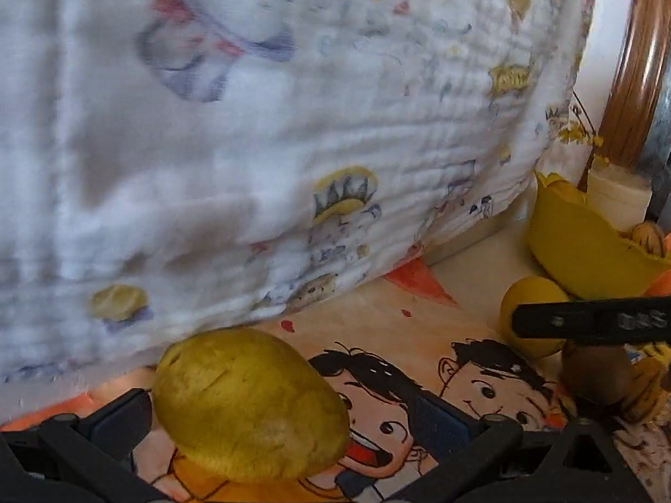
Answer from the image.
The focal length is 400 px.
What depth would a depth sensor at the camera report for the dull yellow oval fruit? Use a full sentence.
The dull yellow oval fruit appears at a camera distance of 5 inches.
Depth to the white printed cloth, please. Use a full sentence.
From the lens, the white printed cloth is about 3 inches away.
